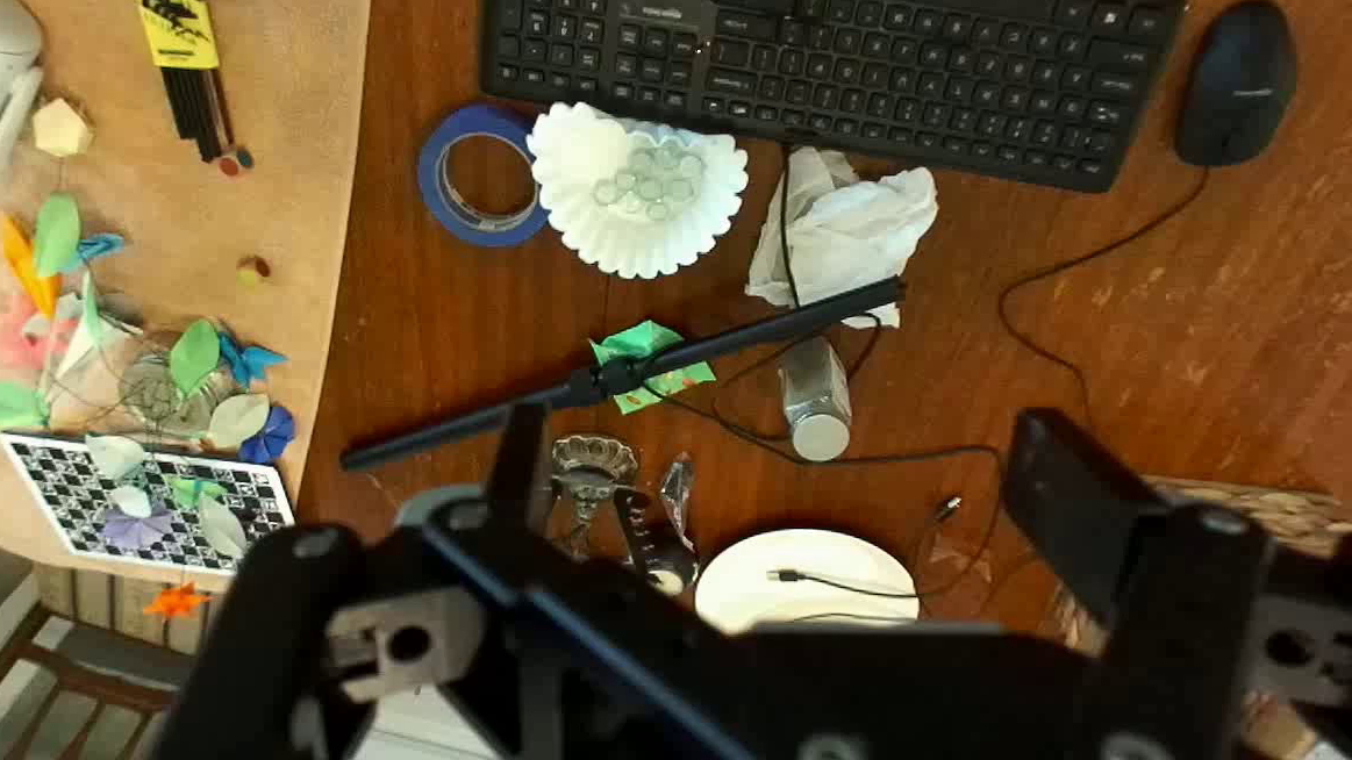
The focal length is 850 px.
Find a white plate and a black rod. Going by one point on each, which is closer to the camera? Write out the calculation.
White plate: pixel (805, 561), depth ≈ 82.9 cm
Black rod: pixel (736, 337), depth ≈ 67.9 cm
Depths: 67.9 < 82.9
Closer: black rod
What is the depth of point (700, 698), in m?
0.075
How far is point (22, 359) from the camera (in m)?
0.796
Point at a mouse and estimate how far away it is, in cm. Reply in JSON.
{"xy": [1237, 79], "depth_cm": 54.3}
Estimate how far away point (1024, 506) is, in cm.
15.5
